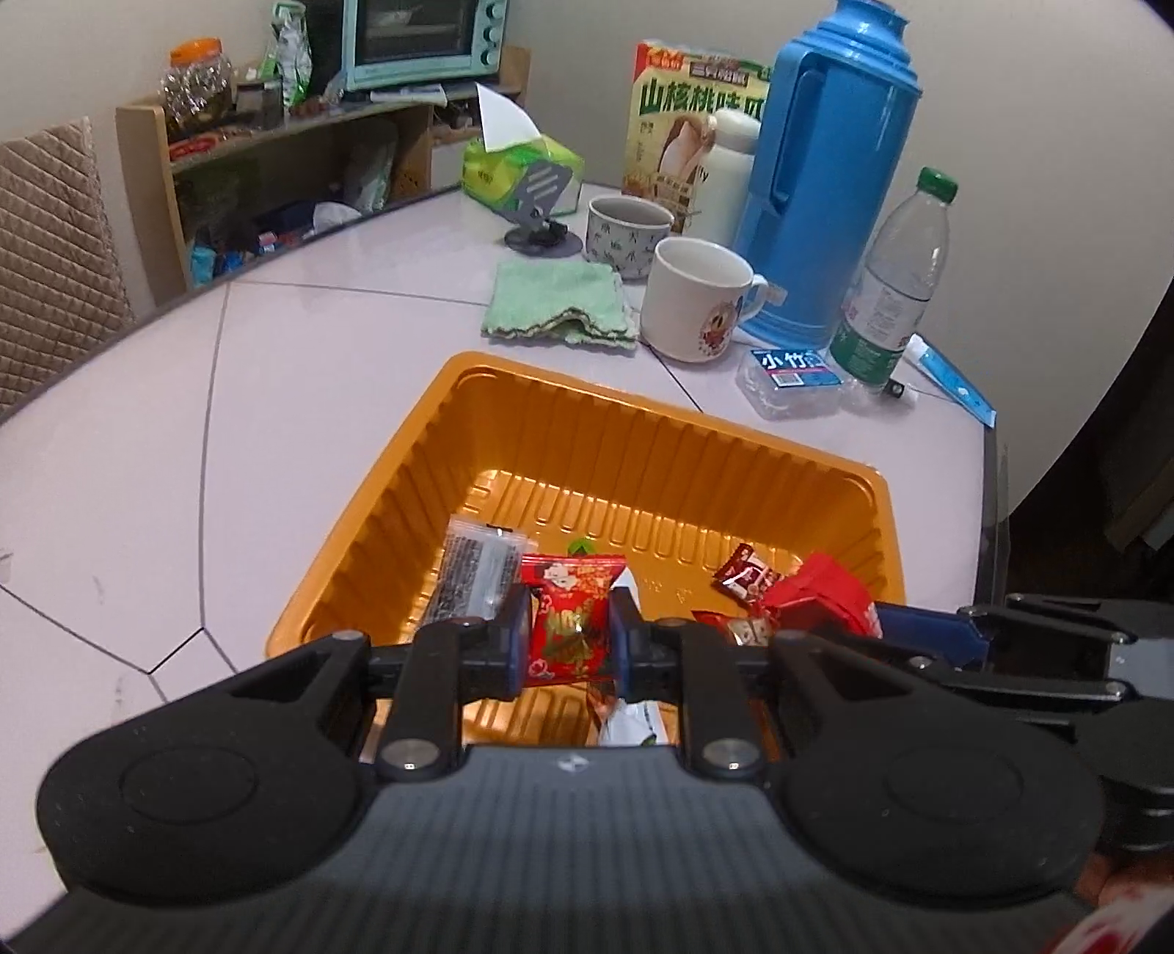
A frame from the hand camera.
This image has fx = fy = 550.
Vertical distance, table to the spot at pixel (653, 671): 6.6 inches
